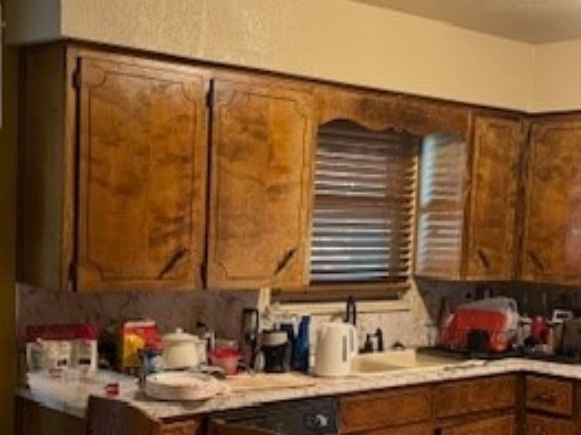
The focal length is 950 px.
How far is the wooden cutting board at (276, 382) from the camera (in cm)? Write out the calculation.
Edge pixels: (223, 382), (319, 381)
Actual size ≈ 37.0 cm
Size in pixels = √((319 - 223)² + (382 - 381)²) = 96 px
Depth = focal length · actual size / size in pixels = 950 · 37.0 / 96 = 366.1 cm
